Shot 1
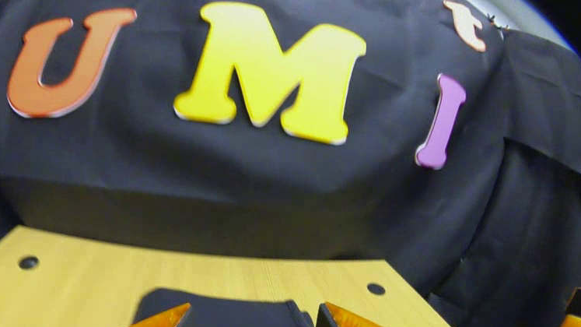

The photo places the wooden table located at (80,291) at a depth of 288 mm.
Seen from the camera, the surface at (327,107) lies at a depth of 406 mm.
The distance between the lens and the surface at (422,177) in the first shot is 527 mm.
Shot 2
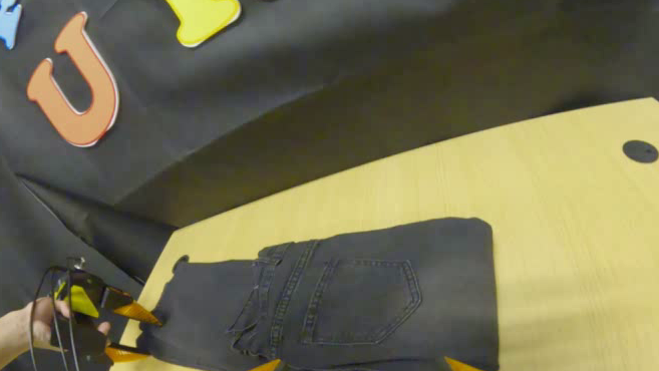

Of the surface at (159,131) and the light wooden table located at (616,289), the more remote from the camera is the surface at (159,131).
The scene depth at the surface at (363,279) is 289 mm.
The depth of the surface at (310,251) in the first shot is 516 mm.
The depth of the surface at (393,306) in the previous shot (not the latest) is 449 mm.
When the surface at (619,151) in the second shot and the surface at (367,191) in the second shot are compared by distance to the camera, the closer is the surface at (619,151) in the second shot.
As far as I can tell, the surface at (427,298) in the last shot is 243 mm from the camera.
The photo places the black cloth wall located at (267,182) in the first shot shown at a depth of 423 mm.
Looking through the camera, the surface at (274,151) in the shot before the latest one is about 412 mm away.
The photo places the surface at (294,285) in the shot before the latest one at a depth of 442 mm.
